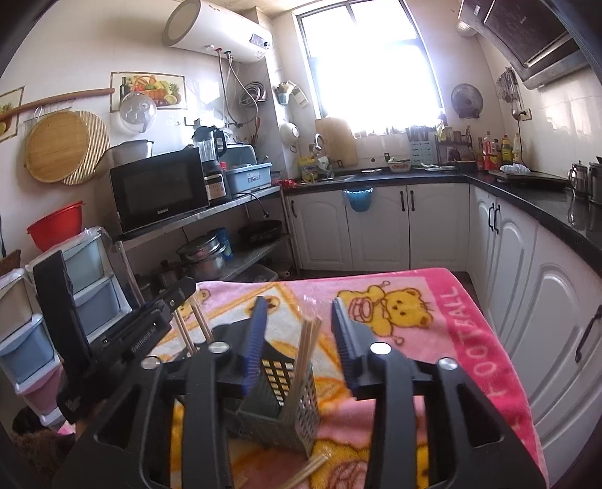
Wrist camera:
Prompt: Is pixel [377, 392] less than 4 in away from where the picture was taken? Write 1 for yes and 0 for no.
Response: 1

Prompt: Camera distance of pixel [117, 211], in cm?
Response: roughly 65.5 cm

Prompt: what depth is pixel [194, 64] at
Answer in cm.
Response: roughly 119.1 cm

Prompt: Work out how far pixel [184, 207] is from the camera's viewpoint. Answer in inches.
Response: roughly 32.9 in

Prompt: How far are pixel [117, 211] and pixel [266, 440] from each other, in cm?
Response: roughly 85.6 cm

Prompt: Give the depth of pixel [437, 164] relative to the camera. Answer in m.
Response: roughly 1.456 m

